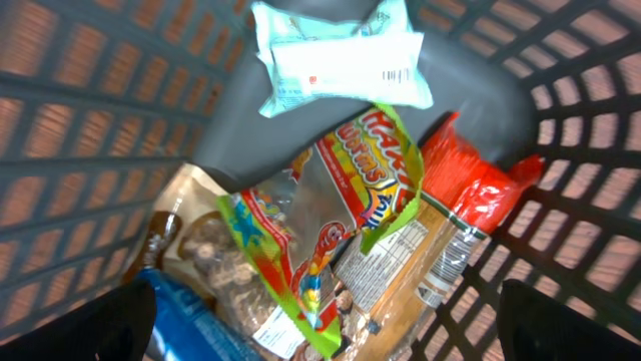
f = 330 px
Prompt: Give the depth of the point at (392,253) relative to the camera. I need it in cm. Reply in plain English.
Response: 24.6 centimetres.

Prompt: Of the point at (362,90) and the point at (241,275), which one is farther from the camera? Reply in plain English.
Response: It would be the point at (241,275).

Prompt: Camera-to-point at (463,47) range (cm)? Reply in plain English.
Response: I'd estimate 23.2 centimetres.

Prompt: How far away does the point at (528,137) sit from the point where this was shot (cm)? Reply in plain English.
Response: I'd say 24.4 centimetres.

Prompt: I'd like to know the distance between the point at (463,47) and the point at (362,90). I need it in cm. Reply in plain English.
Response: My estimate is 8.3 centimetres.

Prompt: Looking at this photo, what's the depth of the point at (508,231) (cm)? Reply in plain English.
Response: Approximately 22.5 centimetres.

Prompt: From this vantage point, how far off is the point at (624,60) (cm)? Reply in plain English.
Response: Its depth is about 15.9 centimetres.

